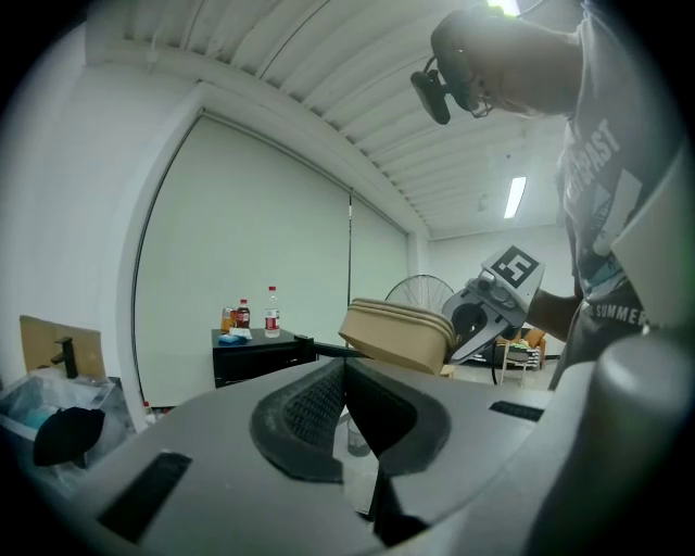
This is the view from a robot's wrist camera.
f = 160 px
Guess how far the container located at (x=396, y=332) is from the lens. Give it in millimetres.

about 183 millimetres

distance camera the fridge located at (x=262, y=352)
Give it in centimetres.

about 54.2 centimetres

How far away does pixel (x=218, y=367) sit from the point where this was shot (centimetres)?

about 42.5 centimetres

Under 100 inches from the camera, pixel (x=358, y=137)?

yep

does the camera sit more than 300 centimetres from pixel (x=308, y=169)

nope

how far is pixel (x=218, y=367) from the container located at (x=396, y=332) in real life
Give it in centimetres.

about 59.5 centimetres

